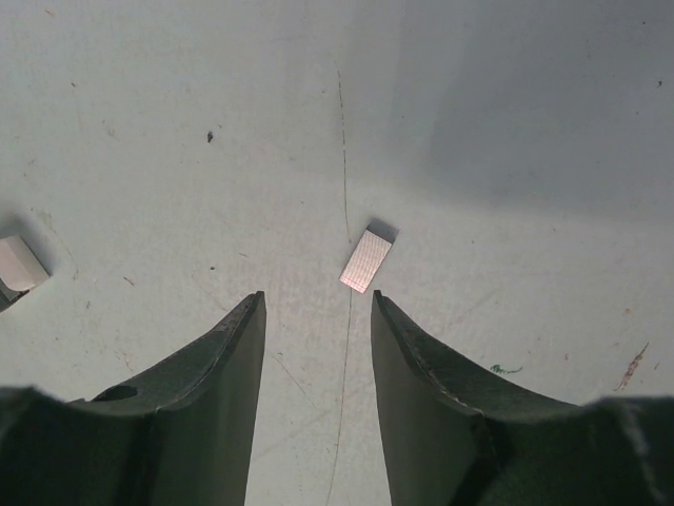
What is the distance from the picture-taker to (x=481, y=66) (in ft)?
0.505

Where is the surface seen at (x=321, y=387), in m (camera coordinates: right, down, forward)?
(-0.008, 0.067, 0.225)

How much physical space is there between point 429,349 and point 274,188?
11.6 cm

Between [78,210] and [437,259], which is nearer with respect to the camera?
[437,259]

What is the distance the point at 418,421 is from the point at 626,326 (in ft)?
0.442

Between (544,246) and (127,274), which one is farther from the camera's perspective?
(127,274)

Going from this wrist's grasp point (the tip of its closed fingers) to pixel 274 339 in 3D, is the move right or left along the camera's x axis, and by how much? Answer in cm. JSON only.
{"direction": "left", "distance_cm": 2.4}

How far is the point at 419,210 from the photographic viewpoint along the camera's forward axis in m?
0.178

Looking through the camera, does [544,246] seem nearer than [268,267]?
Yes

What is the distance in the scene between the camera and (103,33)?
0.187m

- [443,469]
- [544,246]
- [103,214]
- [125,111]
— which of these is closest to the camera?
[443,469]

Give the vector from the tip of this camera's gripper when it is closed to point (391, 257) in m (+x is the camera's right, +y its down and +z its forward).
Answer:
(0.029, -0.015, 0.039)

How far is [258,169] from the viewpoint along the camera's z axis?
19.1 centimetres

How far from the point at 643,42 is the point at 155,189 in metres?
0.194

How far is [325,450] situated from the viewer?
0.240 metres

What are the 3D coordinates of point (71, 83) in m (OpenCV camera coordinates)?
(-0.121, -0.077, 0.200)

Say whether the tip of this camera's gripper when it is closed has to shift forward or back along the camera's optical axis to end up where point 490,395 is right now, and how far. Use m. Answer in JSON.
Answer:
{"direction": "back", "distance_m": 0.078}

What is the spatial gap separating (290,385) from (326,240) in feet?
0.273

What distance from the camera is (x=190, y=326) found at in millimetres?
235

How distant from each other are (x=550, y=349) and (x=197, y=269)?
0.160 meters

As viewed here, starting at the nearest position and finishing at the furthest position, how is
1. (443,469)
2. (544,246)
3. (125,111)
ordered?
(443,469)
(544,246)
(125,111)

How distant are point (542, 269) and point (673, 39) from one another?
0.082m

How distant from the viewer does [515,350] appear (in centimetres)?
18.9

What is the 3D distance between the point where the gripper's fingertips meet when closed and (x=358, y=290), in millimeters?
48

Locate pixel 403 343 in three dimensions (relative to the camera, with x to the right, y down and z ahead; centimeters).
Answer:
(1.4, 2.0, 10.0)

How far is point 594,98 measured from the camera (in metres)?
0.148

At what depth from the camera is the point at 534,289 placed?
0.177 metres
